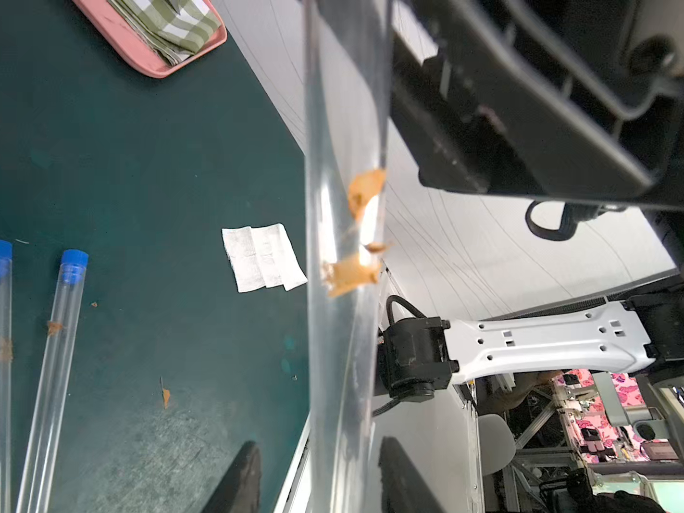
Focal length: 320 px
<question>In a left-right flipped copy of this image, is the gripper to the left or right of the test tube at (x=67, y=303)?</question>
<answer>left</answer>
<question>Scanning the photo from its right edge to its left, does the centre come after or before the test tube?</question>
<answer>before</answer>
